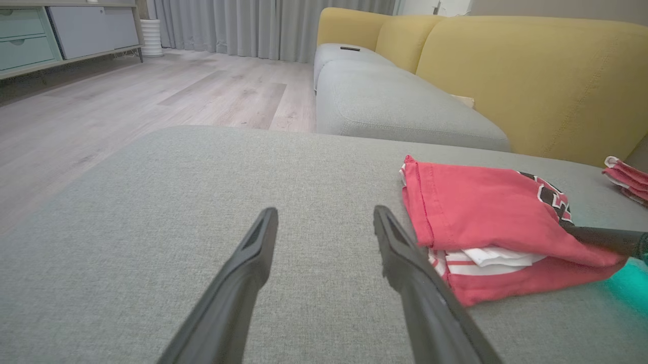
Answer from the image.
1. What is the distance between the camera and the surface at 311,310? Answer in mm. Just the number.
187
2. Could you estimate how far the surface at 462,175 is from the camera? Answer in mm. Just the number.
289
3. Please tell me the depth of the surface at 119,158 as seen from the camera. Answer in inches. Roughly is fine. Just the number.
14
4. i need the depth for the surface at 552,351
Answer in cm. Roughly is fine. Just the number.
18
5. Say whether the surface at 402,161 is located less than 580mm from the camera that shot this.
yes
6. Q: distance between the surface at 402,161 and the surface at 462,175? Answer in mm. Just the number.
113
